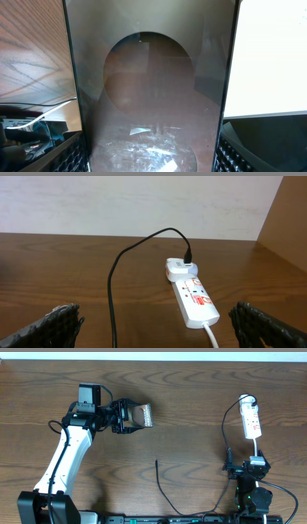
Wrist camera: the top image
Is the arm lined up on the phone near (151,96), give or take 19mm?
No.
